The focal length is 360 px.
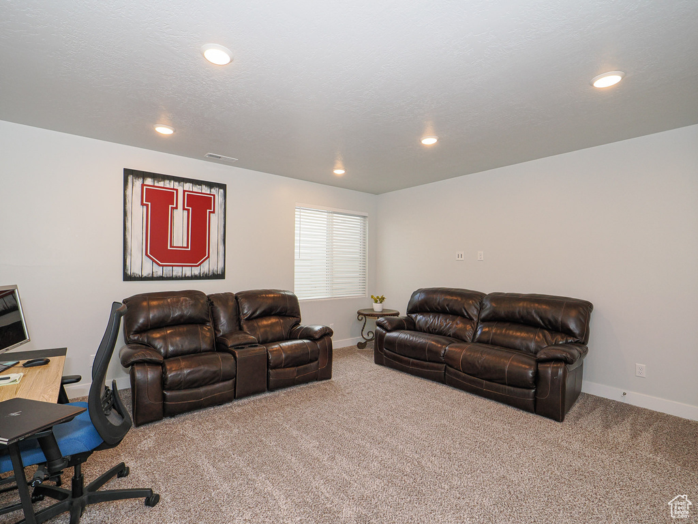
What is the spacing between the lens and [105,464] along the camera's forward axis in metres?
2.38

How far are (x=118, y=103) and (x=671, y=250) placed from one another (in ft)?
16.2

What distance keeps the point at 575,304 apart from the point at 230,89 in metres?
3.72

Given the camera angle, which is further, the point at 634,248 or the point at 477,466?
the point at 634,248

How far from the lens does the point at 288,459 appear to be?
249 centimetres

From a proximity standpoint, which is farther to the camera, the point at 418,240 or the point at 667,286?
the point at 418,240

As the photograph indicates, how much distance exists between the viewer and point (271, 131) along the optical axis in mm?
3322

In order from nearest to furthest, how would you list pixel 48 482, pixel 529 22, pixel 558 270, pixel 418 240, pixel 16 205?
1. pixel 529 22
2. pixel 48 482
3. pixel 16 205
4. pixel 558 270
5. pixel 418 240

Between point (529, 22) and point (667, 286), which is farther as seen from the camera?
point (667, 286)

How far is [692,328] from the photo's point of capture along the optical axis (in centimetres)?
319

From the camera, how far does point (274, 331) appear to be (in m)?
4.27

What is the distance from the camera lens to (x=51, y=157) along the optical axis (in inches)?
134

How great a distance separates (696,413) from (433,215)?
11.6 ft

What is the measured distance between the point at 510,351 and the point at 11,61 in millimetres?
4577

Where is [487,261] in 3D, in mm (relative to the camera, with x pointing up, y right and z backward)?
(5, 1828, -4719)

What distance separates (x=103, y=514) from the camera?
194 centimetres

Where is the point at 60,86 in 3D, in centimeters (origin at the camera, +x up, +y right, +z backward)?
(124, -204, -252)

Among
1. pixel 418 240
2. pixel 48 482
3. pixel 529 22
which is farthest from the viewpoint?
pixel 418 240

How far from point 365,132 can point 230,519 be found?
304 cm

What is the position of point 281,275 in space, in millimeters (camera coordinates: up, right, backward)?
(-200, -963, -5109)

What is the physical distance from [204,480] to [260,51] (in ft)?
8.61

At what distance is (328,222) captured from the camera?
5.71 meters

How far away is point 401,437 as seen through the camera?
2818mm
